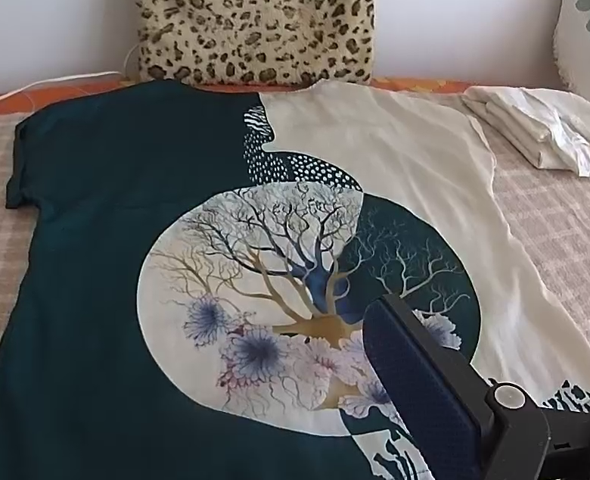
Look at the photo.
the surface at (8, 262) rearward offset from the surface at (325, 468) ... 0.088 m
the surface at (312, 417) vs the surface at (248, 125) closest ... The surface at (312, 417)
estimated depth of the surface at (548, 129) ... 0.553 m
estimated depth of the surface at (514, 160) ... 0.586 m
depth of the surface at (210, 290) ... 0.358 m
